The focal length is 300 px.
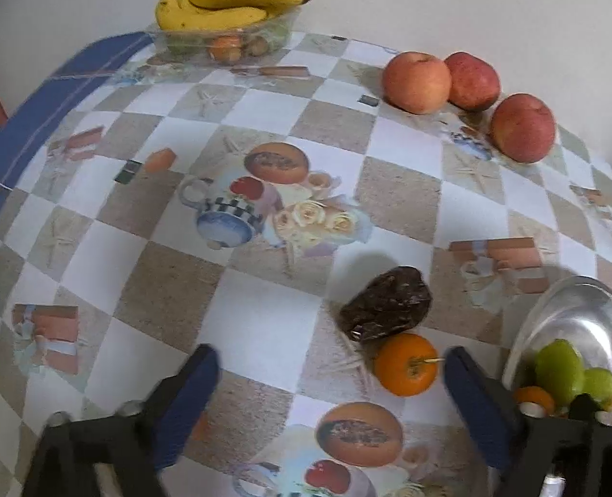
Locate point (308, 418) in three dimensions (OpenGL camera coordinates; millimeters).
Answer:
(0, -97, -150)

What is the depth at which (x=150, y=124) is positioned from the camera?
0.823 feet

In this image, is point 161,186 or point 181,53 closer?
point 161,186

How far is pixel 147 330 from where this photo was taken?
0.168 metres

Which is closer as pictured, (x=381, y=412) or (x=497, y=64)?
(x=381, y=412)

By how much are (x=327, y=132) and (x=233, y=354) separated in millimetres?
192

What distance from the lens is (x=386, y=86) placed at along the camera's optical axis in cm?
26.1

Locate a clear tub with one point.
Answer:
(231, 41)

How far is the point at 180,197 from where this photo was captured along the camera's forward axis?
0.701 ft

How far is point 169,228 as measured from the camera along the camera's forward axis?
0.663 feet

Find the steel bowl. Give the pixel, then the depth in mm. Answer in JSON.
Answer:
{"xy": [579, 304], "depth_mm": 168}

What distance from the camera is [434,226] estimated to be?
209mm

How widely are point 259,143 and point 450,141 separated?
181 millimetres

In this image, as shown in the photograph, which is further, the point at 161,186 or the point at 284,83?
the point at 284,83

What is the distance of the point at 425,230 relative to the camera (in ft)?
0.681

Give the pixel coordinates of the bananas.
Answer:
(222, 5)

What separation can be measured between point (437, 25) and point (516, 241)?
1.023ft

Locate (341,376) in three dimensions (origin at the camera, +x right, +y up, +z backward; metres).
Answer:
(0.020, -0.075, -0.162)

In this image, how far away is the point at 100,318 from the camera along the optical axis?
0.168 m

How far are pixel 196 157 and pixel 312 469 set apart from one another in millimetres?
243
